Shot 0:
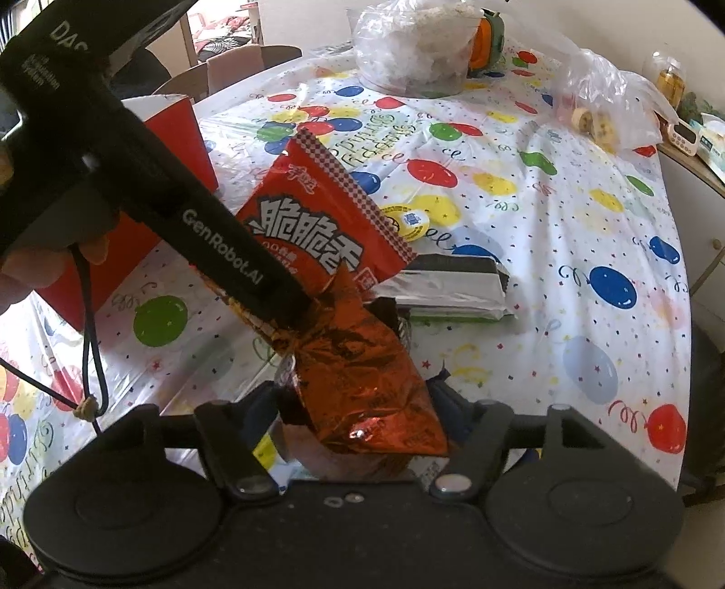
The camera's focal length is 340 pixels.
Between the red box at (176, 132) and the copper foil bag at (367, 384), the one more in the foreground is the copper foil bag.
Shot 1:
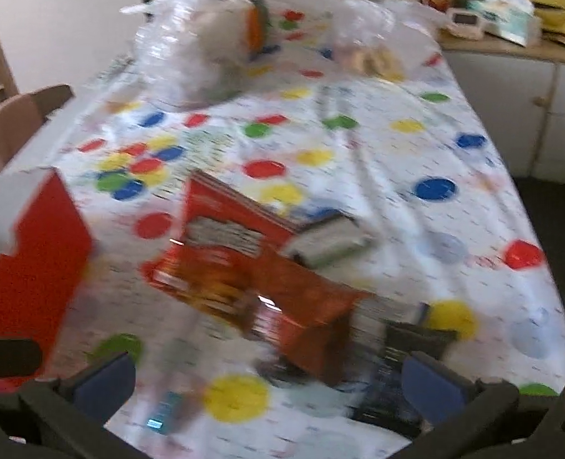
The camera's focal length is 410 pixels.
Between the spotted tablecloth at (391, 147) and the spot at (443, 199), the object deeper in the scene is the spotted tablecloth at (391, 147).
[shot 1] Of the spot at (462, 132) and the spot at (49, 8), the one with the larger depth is the spot at (49, 8).
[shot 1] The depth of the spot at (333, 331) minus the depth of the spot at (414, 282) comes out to -3.5 inches.
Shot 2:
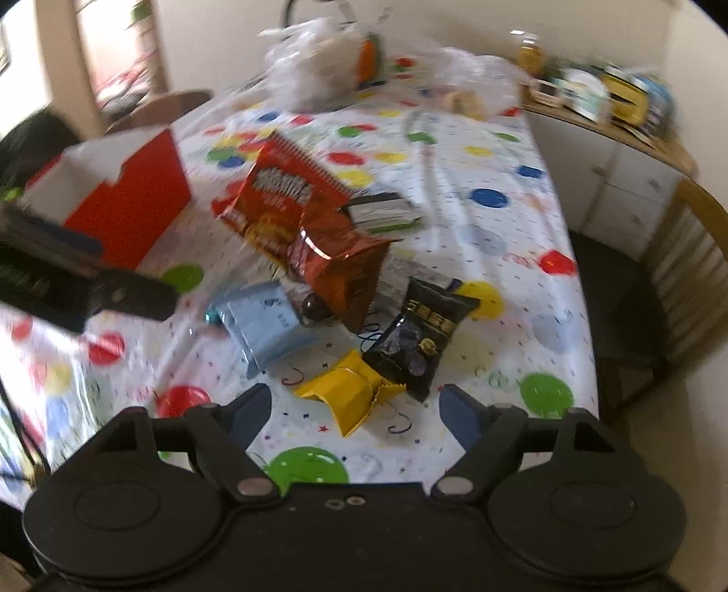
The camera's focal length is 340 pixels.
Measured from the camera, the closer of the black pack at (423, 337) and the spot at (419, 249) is the black pack at (423, 337).
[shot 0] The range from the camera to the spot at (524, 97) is 18.0 inches.
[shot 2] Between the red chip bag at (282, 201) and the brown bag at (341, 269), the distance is 4.2 inches.
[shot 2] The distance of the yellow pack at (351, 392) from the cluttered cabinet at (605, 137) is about 34.9 inches.
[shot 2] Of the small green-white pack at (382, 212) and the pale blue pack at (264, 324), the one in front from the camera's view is the pale blue pack.
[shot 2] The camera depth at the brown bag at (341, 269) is 9.1 inches.
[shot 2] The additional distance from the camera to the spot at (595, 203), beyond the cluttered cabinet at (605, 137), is 5.9 inches.
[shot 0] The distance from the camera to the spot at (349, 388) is 4.6 inches.
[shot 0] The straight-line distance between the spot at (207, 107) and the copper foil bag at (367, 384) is 23.6 inches.
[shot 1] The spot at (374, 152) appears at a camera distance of 19.9 inches.
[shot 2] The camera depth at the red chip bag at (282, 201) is 11.3 inches.
